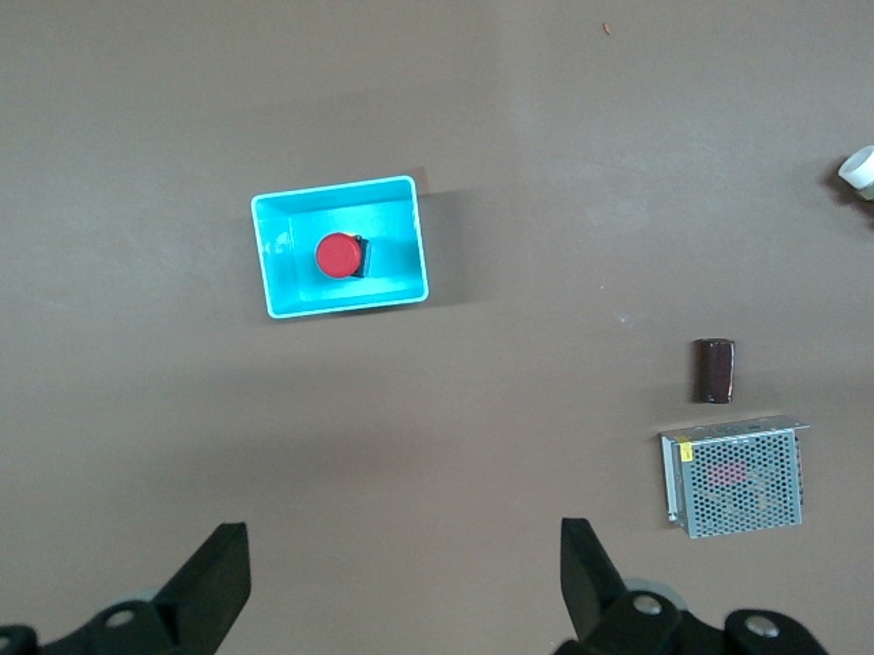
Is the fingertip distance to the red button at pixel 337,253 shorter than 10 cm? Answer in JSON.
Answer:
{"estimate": false}
